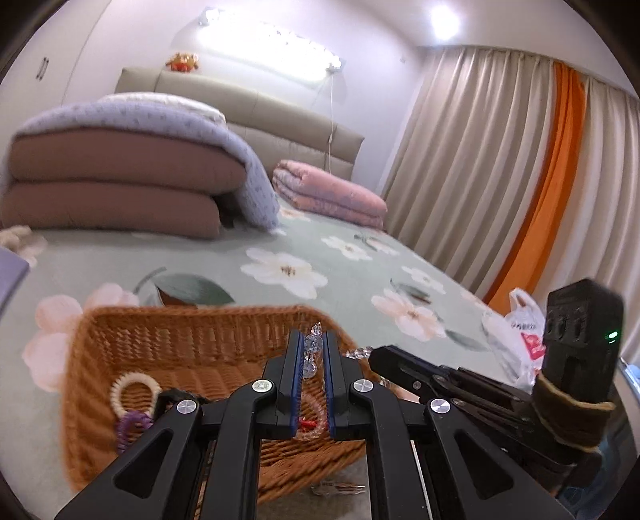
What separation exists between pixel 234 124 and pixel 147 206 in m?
1.215

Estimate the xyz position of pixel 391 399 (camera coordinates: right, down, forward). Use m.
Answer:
(0.026, 0.042, 0.073)

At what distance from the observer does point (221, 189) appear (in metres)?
0.541

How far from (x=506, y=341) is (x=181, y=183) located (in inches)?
36.81

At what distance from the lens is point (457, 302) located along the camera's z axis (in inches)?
32.12

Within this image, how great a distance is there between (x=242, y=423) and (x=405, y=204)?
219.9 centimetres

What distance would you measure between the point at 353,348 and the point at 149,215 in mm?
479

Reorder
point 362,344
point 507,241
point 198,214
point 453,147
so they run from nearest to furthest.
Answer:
point 362,344
point 198,214
point 507,241
point 453,147

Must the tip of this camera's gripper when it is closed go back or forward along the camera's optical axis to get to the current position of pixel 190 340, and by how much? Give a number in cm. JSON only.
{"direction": "forward", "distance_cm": 9.6}

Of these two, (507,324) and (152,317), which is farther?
(507,324)

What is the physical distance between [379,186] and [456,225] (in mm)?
954

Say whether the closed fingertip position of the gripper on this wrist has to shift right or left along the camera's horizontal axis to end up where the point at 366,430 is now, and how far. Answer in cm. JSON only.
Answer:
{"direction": "right", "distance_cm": 1.7}

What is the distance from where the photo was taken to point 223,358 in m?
0.251

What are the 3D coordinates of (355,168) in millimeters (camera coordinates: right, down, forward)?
(366, -965, 2100)

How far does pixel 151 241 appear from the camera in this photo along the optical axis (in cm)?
43.4

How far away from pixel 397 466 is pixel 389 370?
10.1 cm

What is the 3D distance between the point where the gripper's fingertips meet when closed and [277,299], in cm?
30.3

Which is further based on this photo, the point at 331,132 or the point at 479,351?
the point at 331,132

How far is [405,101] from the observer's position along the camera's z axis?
1898 millimetres

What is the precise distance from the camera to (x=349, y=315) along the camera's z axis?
0.462 m

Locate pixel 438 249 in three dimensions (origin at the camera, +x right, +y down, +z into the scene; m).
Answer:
(0.936, -0.181, 1.710)

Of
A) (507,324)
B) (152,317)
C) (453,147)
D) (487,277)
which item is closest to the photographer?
(152,317)

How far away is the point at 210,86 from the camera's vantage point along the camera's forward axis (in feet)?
3.595

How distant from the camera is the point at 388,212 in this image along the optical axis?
219.7 centimetres

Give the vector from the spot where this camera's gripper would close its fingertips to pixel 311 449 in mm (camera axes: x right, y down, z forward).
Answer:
(-3, 131, 60)

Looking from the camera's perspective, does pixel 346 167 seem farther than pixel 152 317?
Yes

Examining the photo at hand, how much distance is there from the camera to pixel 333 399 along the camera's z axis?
0.253 ft
